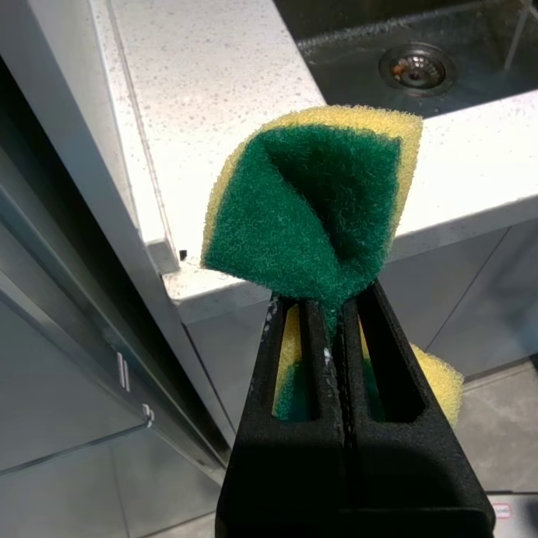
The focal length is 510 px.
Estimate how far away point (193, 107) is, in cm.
42.2
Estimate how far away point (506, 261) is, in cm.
54.7
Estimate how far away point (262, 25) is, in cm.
47.5
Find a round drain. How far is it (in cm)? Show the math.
Pixel: (416, 65)
Edge pixels: (379, 69), (455, 69)
Size in pixels = 455 - 379 = 76 px
Actual size ≈ 11.8 cm
Depth = focal length * actual size / size in pixels = 510 * 11.8 / 76 = 79.2 cm
